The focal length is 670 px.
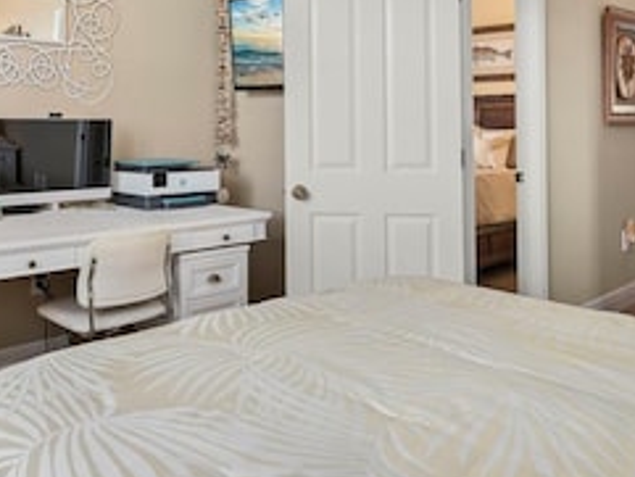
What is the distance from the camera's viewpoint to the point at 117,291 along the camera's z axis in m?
2.48

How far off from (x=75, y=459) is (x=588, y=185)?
12.3ft

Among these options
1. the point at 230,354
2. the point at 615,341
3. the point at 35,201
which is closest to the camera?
the point at 230,354

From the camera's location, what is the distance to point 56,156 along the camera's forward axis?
291 cm

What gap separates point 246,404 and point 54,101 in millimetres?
2430

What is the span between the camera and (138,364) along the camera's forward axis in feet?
3.89

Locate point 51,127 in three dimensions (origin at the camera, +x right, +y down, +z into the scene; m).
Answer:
(-1.21, -0.50, 2.86)

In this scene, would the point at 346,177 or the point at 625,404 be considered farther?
the point at 346,177

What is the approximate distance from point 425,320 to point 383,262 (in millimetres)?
1493

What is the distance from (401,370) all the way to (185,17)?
282 centimetres

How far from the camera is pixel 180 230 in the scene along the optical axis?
2.82 m

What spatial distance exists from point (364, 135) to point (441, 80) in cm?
39

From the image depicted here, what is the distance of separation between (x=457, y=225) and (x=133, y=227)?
1.33m

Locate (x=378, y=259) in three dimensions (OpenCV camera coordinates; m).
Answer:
(0.23, 0.06, 3.05)

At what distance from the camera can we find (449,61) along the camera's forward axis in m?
2.86

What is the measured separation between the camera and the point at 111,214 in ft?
9.68

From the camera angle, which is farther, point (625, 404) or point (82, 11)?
point (82, 11)

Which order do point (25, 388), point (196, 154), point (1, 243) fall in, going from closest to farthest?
point (25, 388)
point (1, 243)
point (196, 154)

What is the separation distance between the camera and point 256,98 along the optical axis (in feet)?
12.0

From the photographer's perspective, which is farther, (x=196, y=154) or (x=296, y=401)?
(x=196, y=154)

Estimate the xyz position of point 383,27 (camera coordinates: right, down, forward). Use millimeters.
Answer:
(272, -917, 2881)

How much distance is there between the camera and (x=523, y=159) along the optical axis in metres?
3.83

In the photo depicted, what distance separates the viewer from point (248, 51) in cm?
356
